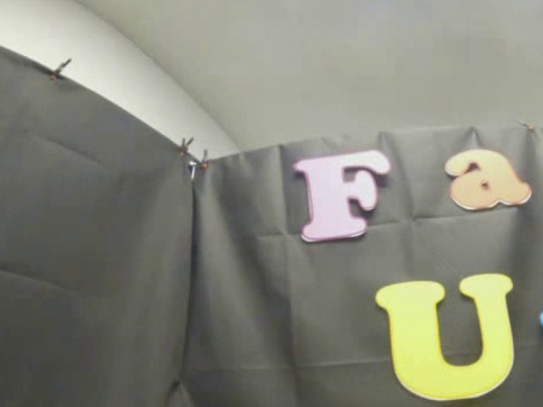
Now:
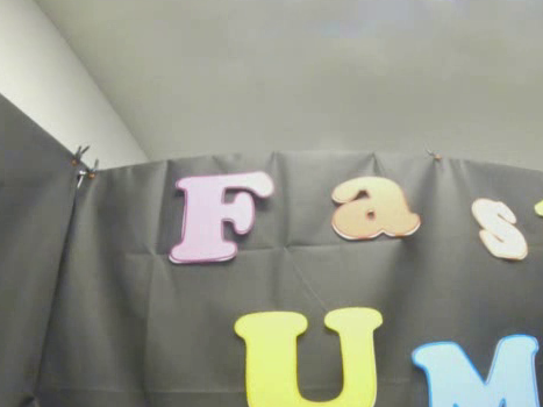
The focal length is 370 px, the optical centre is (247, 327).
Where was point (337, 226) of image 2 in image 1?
[456, 197]
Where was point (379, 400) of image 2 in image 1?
[515, 362]
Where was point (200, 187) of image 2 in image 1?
[319, 168]
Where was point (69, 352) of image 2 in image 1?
[213, 335]
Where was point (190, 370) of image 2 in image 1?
[338, 343]
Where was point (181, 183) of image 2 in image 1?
[299, 165]
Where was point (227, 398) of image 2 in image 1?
[374, 367]
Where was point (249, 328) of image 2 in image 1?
[390, 299]
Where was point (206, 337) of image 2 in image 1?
[349, 311]
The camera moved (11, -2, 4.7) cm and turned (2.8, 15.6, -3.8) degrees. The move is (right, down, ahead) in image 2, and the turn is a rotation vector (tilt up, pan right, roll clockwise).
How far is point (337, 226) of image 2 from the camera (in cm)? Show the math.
In image 1: (456, 197)
Lens distortion: too large to triangulate
Depth: about 96.9 cm
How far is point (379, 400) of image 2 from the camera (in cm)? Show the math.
In image 1: (515, 362)
Lens distortion: too large to triangulate
Depth: about 77.6 cm
